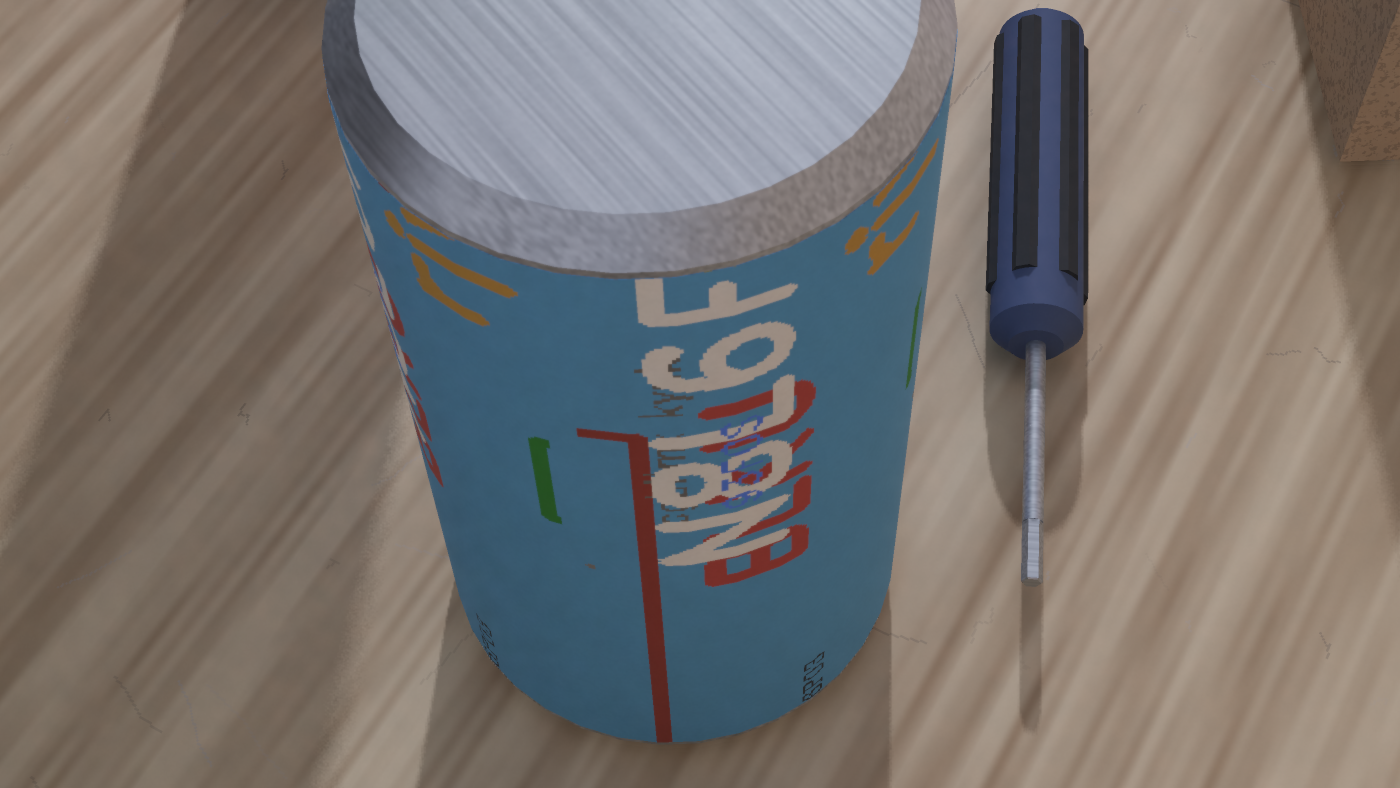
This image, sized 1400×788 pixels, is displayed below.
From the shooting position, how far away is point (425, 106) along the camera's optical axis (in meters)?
0.20

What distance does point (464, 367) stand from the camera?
8.70 inches

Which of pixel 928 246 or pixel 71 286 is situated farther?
pixel 71 286

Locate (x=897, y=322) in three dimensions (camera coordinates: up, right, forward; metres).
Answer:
(0.008, 0.022, 0.229)

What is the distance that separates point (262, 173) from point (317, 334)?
0.04 m

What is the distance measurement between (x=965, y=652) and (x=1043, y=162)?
8.3 cm

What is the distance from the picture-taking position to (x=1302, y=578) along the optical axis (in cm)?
30.8

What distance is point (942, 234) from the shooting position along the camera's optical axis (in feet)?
1.13

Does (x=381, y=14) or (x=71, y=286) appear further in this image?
(x=71, y=286)

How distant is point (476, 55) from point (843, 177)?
39 millimetres

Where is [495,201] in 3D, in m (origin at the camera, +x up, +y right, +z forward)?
(0.018, -0.020, 0.196)

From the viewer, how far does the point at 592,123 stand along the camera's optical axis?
200mm

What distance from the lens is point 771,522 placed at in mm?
243

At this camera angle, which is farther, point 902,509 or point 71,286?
point 71,286

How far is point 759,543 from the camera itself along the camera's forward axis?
0.25m

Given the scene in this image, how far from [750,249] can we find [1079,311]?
136mm

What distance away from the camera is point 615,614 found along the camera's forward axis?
25.8cm
